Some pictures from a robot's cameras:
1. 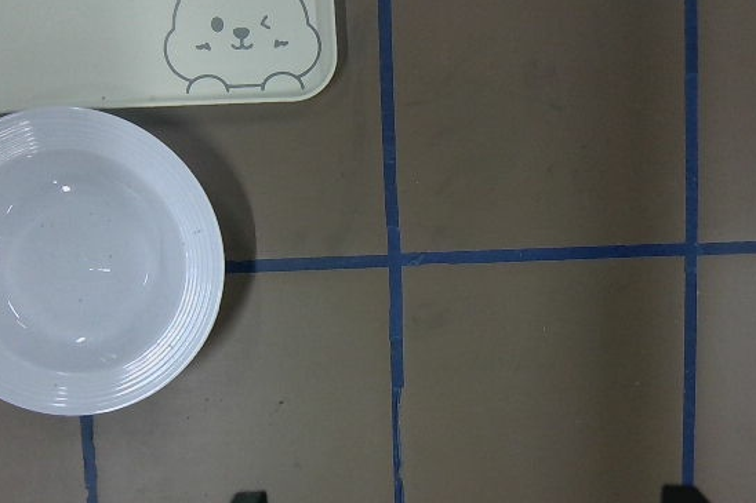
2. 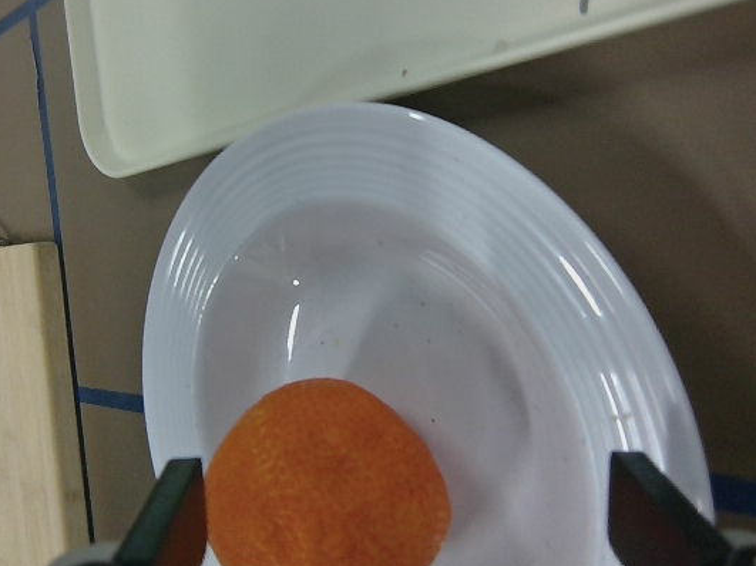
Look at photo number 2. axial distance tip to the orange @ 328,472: 2.3 cm.
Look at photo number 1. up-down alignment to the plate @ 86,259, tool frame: Up: 3.0 cm.
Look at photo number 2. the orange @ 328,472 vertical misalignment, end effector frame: Down: 1.2 cm.
